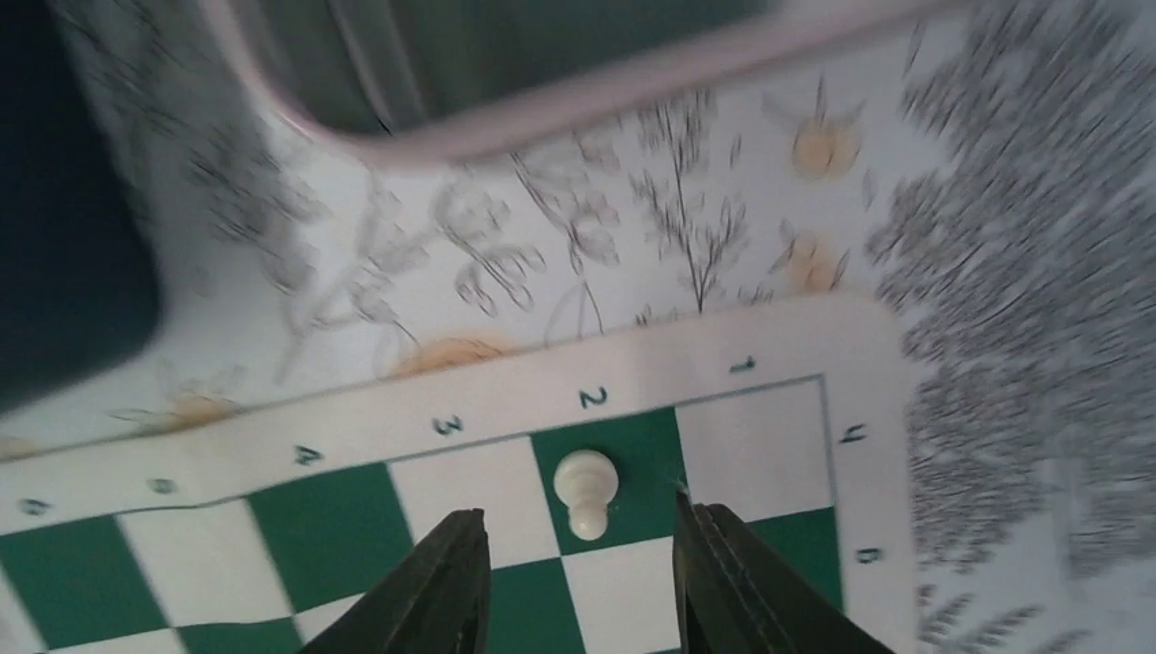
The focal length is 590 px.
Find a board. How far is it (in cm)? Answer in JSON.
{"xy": [450, 427], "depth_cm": 14.7}
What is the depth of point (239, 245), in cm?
13.5
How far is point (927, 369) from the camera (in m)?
0.146
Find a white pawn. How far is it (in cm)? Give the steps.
Location: (588, 492)
Edge pixels: (554, 485), (612, 501)
Size in pixels = √((612 − 554)² + (501 − 485)²) = 60 px
Real size ≈ 1.5 cm
Distance from the camera = focal length × real size / size in pixels = 590 × 1.5 / 60 = 14.8 cm
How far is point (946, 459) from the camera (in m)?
0.153
